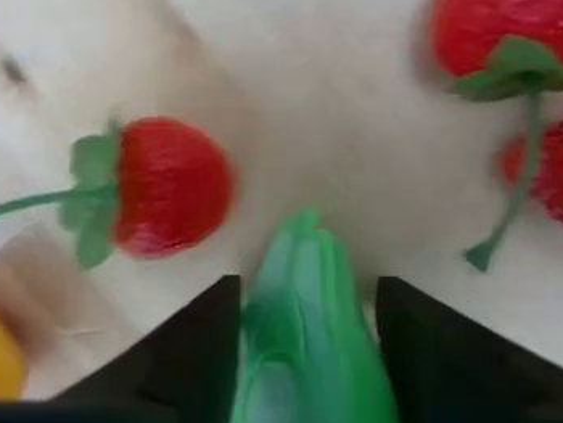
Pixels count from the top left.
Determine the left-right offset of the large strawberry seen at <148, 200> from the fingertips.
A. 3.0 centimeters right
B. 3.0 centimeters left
B.
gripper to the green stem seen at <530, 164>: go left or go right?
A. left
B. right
B.
